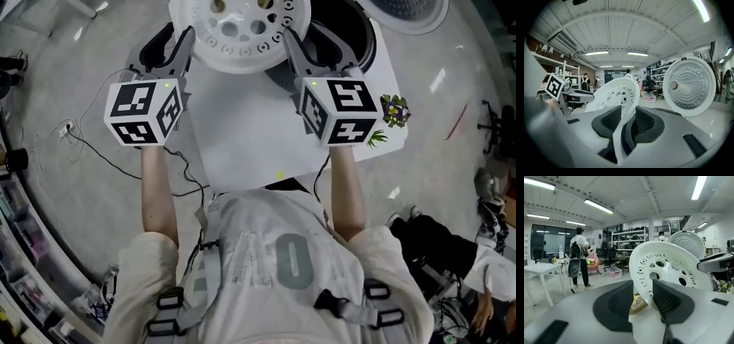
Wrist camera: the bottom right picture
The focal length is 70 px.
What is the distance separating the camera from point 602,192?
60.76 inches

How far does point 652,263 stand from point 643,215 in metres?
3.664

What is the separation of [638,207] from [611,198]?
125.5 centimetres

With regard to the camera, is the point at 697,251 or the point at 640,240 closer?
the point at 697,251

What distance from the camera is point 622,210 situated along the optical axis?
8.994 feet

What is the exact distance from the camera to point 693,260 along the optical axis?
140mm

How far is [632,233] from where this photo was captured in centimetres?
331.8

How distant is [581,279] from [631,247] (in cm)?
248.5

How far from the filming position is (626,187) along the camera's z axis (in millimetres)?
1345

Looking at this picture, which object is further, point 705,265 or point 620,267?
point 620,267

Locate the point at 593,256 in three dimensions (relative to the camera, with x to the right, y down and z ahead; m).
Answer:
(-1.621, -0.139, 3.113)

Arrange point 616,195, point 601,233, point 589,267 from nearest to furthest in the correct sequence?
point 616,195 → point 589,267 → point 601,233

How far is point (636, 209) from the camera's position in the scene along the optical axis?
2.659 m

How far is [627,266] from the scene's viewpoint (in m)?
3.325

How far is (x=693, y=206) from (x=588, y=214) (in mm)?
5055

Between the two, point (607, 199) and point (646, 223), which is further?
point (646, 223)

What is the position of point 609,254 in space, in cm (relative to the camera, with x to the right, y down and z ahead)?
(-96.7, -24.9, 349.1)

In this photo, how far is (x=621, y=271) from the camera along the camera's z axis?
8.488 feet

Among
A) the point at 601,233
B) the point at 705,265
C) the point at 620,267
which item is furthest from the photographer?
the point at 601,233

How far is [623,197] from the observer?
1.817 metres

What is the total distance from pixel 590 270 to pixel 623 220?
122.84 inches

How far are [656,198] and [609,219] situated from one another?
3042mm

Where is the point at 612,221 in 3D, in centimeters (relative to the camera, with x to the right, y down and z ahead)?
(-112.8, -247.1, 408.6)
